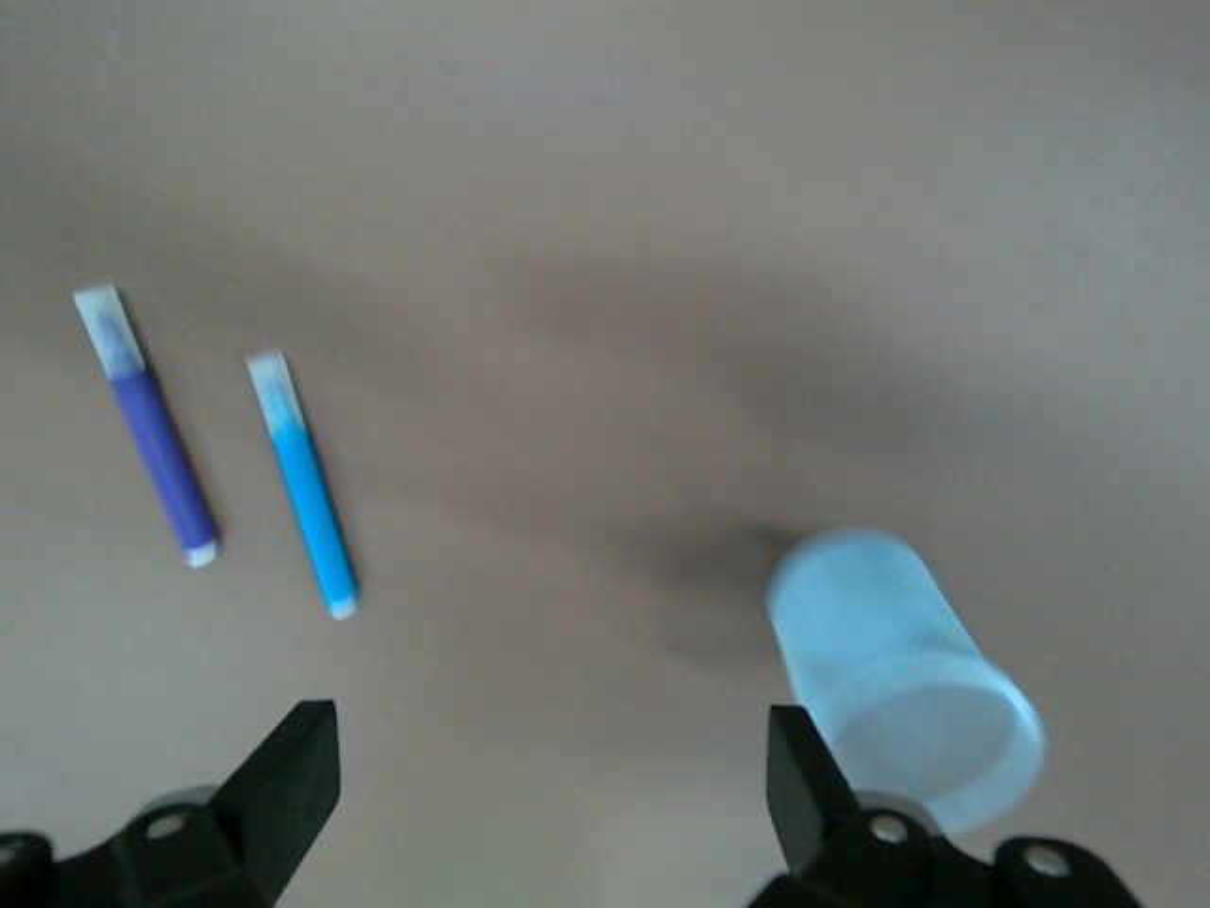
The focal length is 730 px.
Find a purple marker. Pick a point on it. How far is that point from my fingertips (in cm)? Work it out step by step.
Where the fingertips would meet: pixel (561, 723), depth ≈ 16.4 cm
Purple marker: pixel (99, 303), depth ≈ 30.4 cm
Forward = object depth - fingertip depth = 30.4 - 16.4 = 14.0 cm
Right of the fingertips ≈ -20.3 cm
Down from the fingertips ≈ -12.4 cm
Distance = sqrt(forward^2 + right^2 + down^2) = sqrt(14.0^2 + (-20.3)^2 + (-12.4)^2) = 27.6 cm
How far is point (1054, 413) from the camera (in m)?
0.33
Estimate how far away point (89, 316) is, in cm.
30.4
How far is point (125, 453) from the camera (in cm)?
34.2
